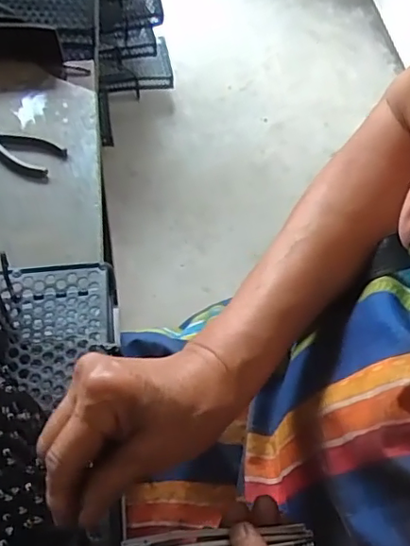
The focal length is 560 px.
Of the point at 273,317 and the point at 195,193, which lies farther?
the point at 195,193

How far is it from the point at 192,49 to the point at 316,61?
365 millimetres

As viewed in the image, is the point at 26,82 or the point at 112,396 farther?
the point at 26,82

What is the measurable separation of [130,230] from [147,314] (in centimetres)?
21.6

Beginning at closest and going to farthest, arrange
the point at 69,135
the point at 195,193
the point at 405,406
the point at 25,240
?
the point at 405,406 → the point at 25,240 → the point at 69,135 → the point at 195,193

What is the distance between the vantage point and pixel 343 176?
360 millimetres

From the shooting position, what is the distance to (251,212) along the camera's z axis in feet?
4.23

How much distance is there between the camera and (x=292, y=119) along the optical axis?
1538 mm

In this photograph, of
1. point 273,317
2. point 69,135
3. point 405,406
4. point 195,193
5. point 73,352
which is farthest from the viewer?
point 195,193

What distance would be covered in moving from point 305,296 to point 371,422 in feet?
0.29

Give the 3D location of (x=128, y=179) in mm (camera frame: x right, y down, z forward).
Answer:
(-185, -221, 1346)

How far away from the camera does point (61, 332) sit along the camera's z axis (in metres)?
0.42

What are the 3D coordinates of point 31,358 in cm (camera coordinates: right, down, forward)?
(-13.1, 6.5, 41.0)

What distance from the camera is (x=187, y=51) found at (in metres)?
1.68

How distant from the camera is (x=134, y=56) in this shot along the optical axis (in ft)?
4.78

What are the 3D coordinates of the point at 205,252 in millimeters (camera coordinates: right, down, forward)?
(0, -42, 1241)

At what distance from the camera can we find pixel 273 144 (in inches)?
58.43

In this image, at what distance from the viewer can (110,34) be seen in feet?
4.54

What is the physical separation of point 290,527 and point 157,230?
3.287 feet

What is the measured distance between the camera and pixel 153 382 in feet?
0.94

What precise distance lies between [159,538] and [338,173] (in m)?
0.25

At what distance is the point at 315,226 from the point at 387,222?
0.140 ft

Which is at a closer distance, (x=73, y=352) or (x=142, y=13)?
(x=73, y=352)
